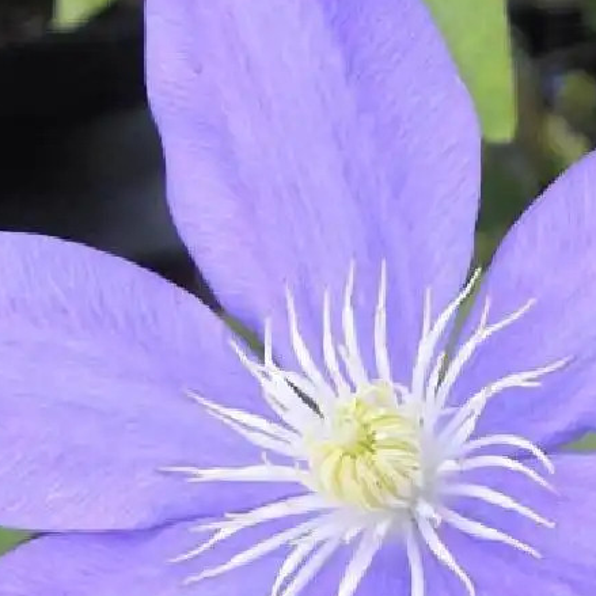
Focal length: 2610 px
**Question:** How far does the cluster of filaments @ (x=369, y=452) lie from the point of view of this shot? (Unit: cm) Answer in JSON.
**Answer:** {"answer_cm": 30.6}

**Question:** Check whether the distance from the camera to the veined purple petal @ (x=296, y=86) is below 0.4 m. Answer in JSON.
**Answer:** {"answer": true}

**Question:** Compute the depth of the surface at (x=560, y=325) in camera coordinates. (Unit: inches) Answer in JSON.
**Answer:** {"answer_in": 11.8}

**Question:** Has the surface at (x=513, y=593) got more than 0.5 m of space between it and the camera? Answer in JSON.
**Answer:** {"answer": false}

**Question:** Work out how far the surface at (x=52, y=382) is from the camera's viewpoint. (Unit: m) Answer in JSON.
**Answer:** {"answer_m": 0.307}

